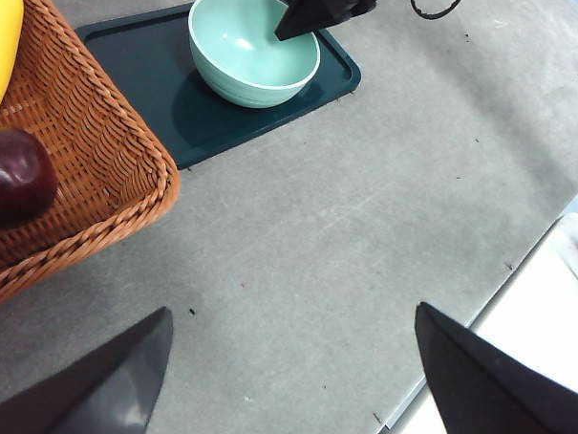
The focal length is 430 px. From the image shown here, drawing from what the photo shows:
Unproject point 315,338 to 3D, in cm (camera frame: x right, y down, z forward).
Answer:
(2.1, 9.6, 34.1)

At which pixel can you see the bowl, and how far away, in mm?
(250, 45), 446 mm

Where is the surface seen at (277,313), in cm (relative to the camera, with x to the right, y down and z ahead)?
(-0.9, 7.5, 34.1)

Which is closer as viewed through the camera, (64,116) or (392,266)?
(64,116)

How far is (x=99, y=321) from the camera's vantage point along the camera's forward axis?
29.7 cm

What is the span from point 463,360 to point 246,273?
0.266 m

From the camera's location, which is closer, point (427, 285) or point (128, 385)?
point (128, 385)

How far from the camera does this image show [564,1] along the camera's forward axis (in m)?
0.793

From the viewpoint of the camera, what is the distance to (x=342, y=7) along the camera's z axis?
1.274 ft

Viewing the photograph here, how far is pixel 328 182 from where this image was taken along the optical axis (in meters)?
0.417

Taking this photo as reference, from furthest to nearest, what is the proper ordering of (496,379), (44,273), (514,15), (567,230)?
(514,15), (567,230), (44,273), (496,379)

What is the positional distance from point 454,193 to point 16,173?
0.398 m

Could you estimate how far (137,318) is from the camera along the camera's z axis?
306 mm

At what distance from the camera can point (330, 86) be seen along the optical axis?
1.554 ft

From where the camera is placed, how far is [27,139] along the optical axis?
0.872 ft

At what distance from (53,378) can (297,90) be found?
0.341 metres

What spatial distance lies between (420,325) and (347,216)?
291 mm

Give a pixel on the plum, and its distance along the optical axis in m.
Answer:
(16, 177), 0.256 m

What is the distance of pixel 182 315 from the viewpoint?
31.7cm
